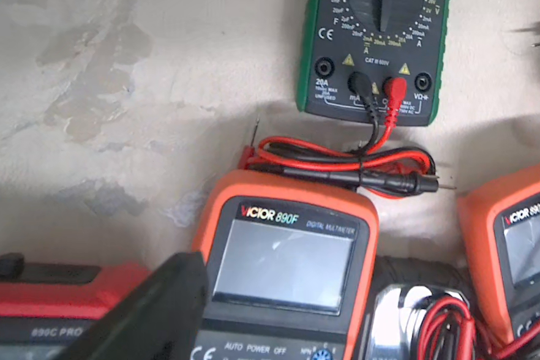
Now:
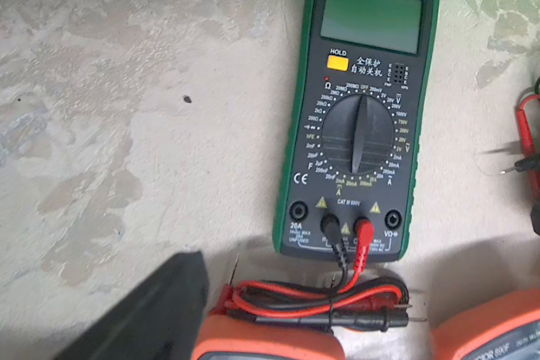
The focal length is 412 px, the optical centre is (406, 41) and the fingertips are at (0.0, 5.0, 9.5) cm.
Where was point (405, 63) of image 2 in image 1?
out of view
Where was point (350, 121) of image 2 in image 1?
out of view
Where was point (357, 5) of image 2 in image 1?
out of view
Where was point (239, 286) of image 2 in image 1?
[263, 143]
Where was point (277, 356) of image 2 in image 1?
[308, 203]
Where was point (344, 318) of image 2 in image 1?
[374, 177]
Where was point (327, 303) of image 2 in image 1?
[356, 161]
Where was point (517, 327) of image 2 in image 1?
out of view
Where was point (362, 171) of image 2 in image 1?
[391, 30]
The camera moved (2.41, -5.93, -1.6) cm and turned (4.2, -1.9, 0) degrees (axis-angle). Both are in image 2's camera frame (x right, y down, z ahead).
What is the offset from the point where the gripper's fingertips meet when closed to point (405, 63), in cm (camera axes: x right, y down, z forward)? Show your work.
Match in image 1: out of view, so can't triangulate
Depth ~ 25.7 cm
Right of the camera = (x - centre x) * depth / focal length = (405 - 406) * 25.7 / 412 = -0.1 cm
Down from the camera = (y - centre y) * depth / focal length = (63 - 41) * 25.7 / 412 = 1.4 cm
Offset = (right, down, depth) - fingertips = (-0.1, 1.4, 25.7) - (0.0, 5.0, 9.5) = (-0.1, -3.6, 16.2) cm
Between the fingers? no
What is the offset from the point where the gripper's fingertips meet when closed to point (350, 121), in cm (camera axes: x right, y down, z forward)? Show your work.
Match in image 1: out of view, so can't triangulate
Depth ~ 24.3 cm
Right of the camera ~ -3.3 cm
Down from the camera ~ 4.4 cm
Offset = (right, down, depth) - fingertips = (-3.3, 4.4, 24.3) - (0.0, 5.0, 9.5) = (-3.3, -0.6, 14.8) cm
Between the fingers? no
